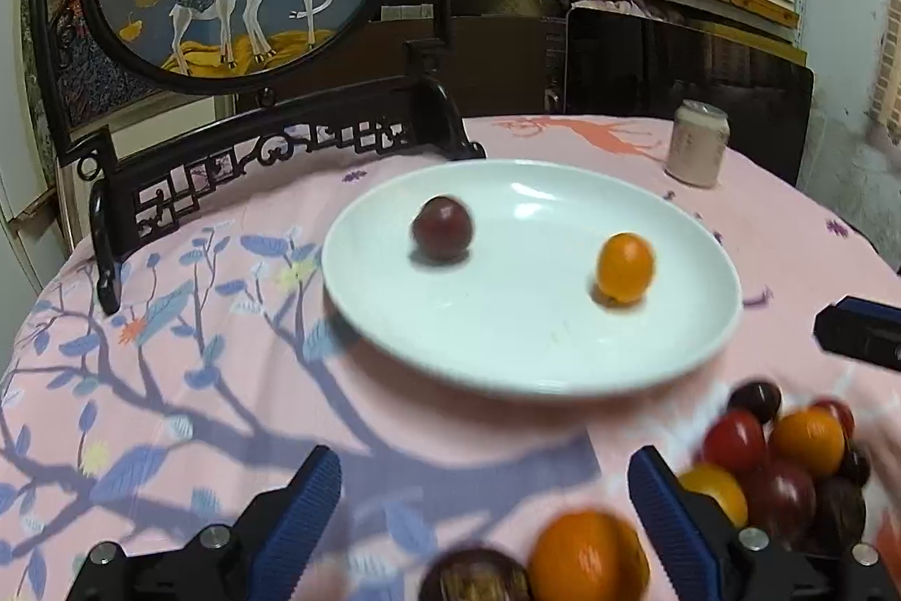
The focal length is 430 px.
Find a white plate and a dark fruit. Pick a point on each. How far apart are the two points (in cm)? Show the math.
White plate: pixel (511, 320), depth ≈ 23.9 cm
Dark fruit: pixel (441, 228), depth ≈ 25.8 cm
Gap in the image plane ≈ 7.0 cm
Depth gap = 25.8 − 23.9 = 1.9 cm
Straight-line distance = √(gap in the image plane² + depth gap²) = √(7.0² + 1.9²) = 7.3 cm
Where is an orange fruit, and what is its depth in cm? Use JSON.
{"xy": [589, 571], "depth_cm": 11.3}
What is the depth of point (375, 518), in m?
0.157
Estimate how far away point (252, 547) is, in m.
0.071
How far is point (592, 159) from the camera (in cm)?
45.7
